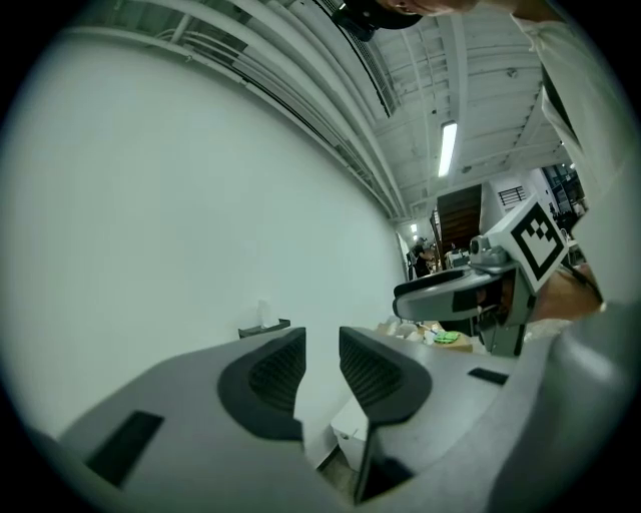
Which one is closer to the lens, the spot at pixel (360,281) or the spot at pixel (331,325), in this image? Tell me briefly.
It's the spot at pixel (331,325).
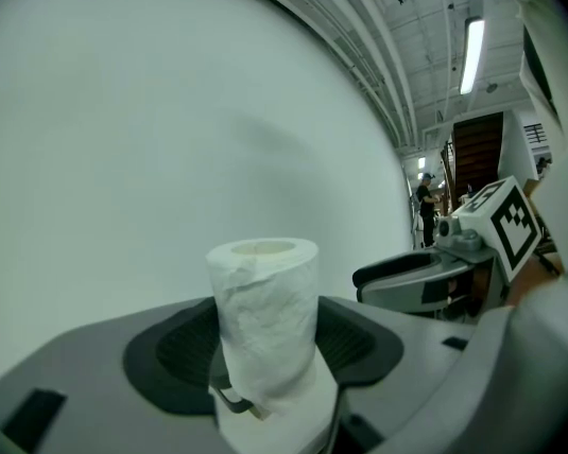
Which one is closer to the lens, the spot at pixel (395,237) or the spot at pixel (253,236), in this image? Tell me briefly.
It's the spot at pixel (253,236).
